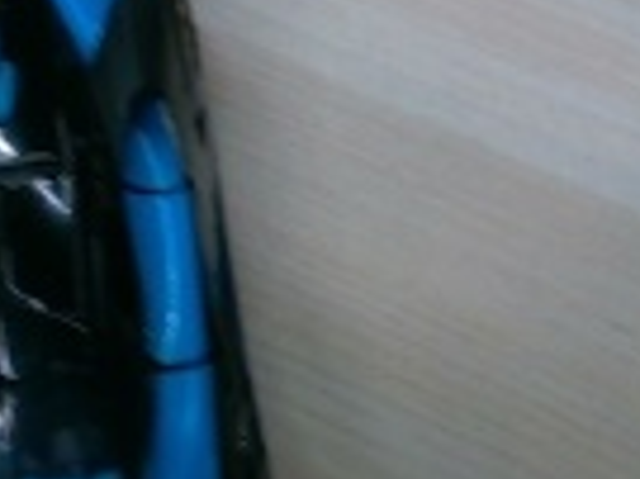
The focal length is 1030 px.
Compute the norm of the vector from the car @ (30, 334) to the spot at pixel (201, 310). 0.022 metres.
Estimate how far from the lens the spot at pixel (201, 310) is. 0.133 metres.
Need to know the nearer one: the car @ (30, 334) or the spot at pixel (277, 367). The car @ (30, 334).
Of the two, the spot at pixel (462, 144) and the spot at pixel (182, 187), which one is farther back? The spot at pixel (462, 144).
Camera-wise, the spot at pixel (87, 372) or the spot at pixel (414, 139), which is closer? The spot at pixel (87, 372).
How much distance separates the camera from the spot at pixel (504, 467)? 0.148 metres.
